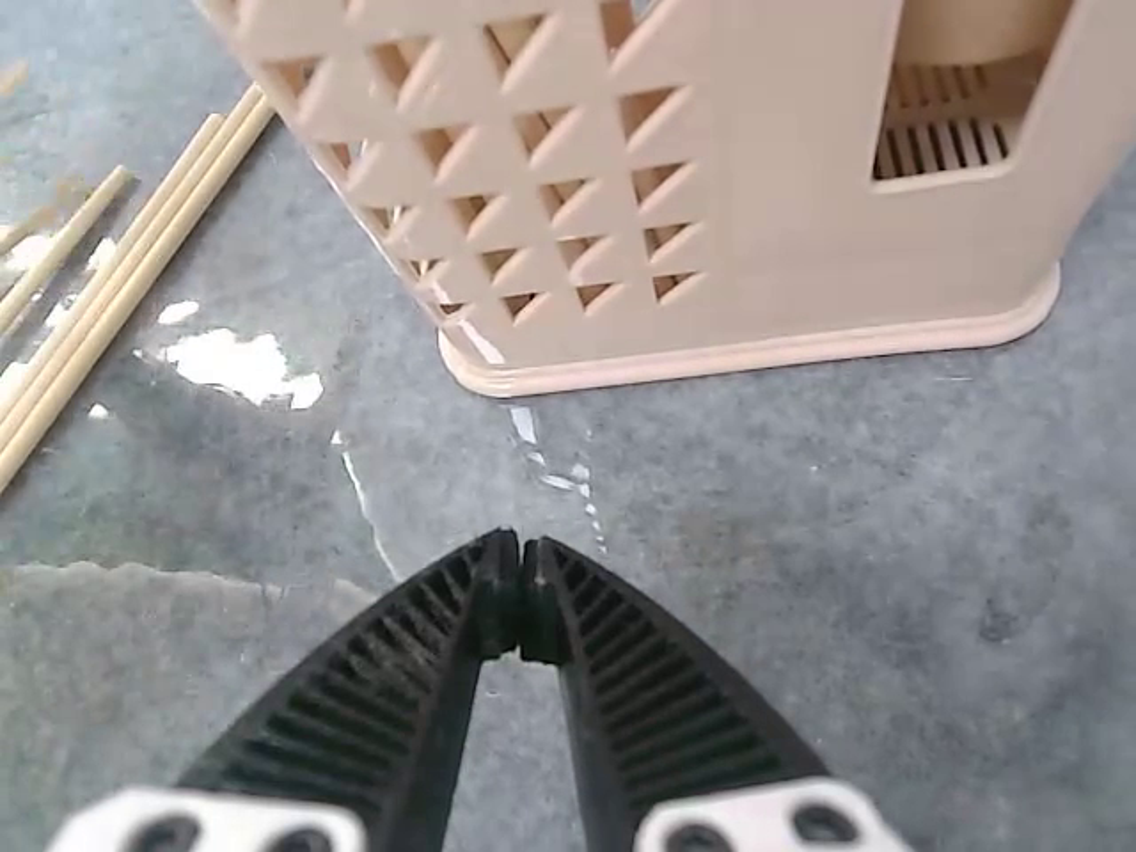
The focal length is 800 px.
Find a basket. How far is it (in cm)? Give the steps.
Pixel: (748, 194)
Edges: (343, 198), (1094, 198)
Size in pixels = 1094 − 343 = 751 px
Physical size ≈ 13.0 cm
Distance = focal length × physical size ÷ size in pixels = 800 × 13.0 ÷ 751 = 13.8 cm
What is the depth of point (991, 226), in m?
0.15
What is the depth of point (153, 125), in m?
0.27
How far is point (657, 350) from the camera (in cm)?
18.5
